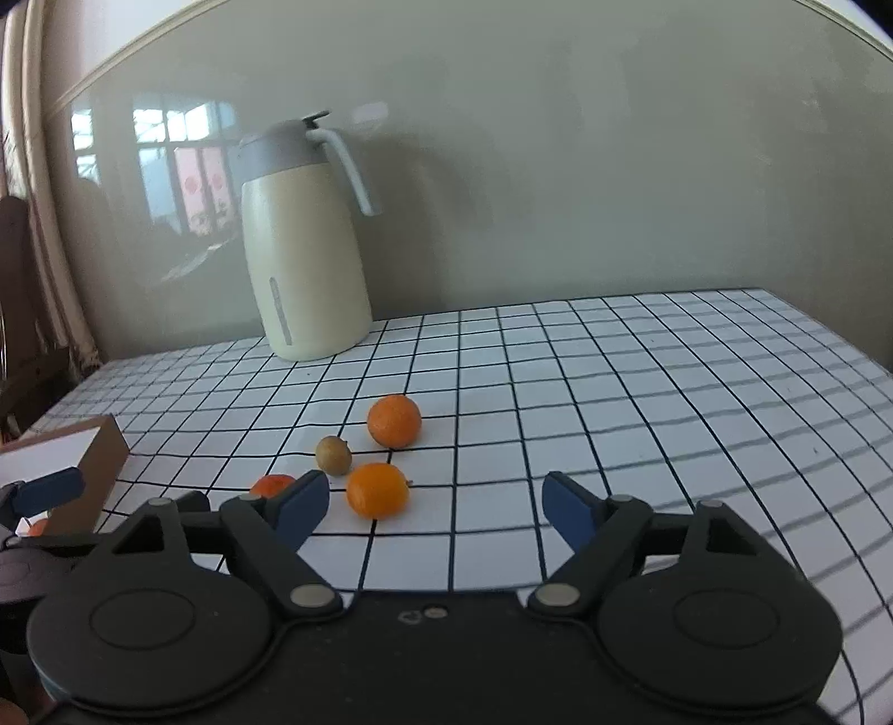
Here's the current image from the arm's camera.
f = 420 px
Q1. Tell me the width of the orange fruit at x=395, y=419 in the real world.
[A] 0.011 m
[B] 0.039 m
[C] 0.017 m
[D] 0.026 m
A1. [B] 0.039 m

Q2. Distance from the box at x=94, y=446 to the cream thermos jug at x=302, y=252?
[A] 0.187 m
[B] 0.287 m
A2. [B] 0.287 m

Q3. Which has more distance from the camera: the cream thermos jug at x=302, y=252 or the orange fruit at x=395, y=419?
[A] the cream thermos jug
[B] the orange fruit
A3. [A] the cream thermos jug

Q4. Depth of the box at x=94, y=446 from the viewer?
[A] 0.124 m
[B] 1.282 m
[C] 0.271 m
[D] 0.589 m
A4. [C] 0.271 m

